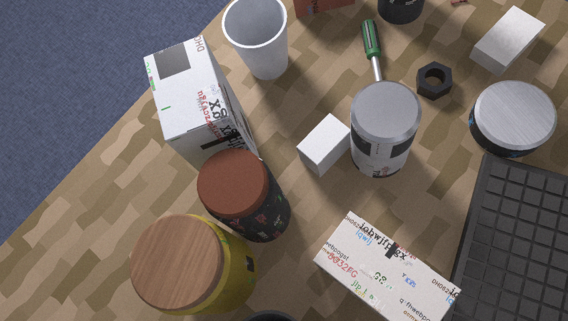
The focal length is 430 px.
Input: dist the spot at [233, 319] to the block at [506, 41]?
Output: 455 mm.
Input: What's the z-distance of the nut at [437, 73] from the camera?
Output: 528 mm.
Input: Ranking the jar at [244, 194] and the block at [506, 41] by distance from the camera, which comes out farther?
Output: The block.
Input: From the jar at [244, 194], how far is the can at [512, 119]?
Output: 311 mm.
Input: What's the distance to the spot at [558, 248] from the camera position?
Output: 439 mm.
